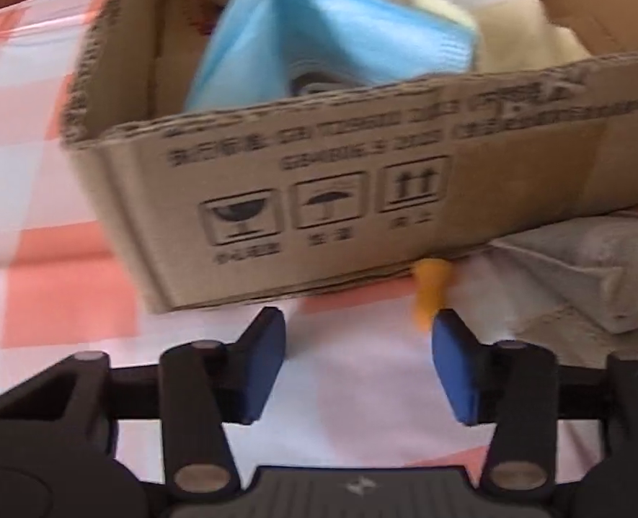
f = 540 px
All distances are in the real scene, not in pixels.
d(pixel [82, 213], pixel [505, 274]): 16 cm
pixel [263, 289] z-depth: 17 cm
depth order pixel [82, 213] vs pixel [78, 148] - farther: pixel [82, 213]
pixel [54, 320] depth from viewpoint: 17 cm
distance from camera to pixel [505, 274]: 18 cm
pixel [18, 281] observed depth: 18 cm
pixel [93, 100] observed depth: 13 cm
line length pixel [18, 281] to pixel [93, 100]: 9 cm
